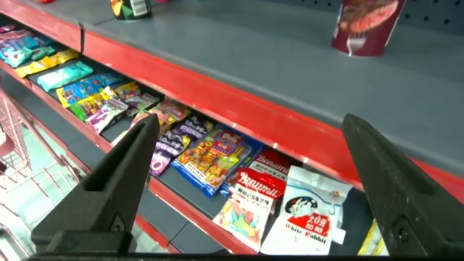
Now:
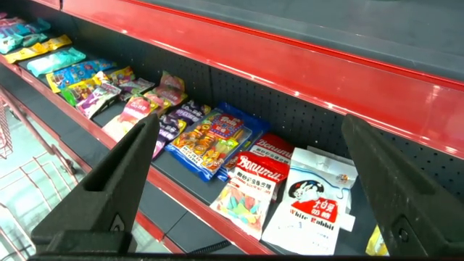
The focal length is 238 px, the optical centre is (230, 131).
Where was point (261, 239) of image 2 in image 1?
[260, 251]
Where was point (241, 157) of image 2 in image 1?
[242, 174]
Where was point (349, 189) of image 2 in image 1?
[340, 205]
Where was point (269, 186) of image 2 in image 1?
[267, 202]
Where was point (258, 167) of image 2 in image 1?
[257, 183]
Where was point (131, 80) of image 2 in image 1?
[137, 94]
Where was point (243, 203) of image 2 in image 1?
[244, 217]
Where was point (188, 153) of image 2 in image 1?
[192, 169]
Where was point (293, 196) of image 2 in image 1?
[289, 211]
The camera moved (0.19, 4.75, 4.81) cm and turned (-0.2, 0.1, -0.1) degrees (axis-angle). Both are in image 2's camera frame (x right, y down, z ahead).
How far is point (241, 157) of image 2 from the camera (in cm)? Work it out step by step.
In image 1: (242, 174)
Lens distortion: small
Without the rotation = (242, 174) rotated by (0.2, -0.1, 0.1) degrees = (242, 173)
Disparity in y = 173 − 157 = 16 px
Pixels from centre = 173 − 131 = 42 px
Depth = (focal length × move down − pixels from centre × move ahead) ÷ disparity = (238 × 4.75 − 42 × 4.81) ÷ 16 = (1130.5 − 202.02) ÷ 16 = 928.48 ÷ 16 = 58.0 cm
